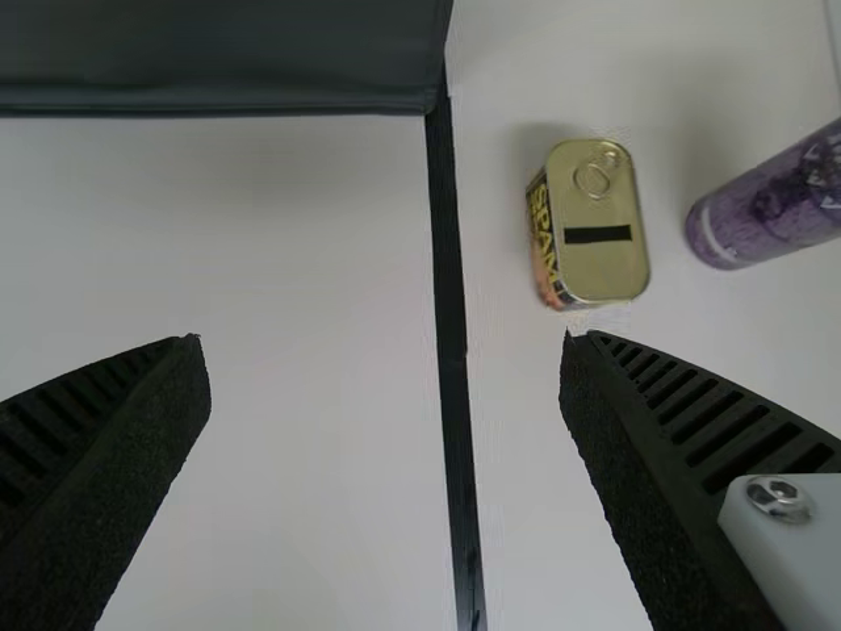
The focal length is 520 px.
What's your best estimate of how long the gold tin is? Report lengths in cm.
10.1 cm
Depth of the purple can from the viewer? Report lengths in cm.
29.4 cm
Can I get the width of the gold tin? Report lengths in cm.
6.5 cm
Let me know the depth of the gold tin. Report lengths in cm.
30.8 cm
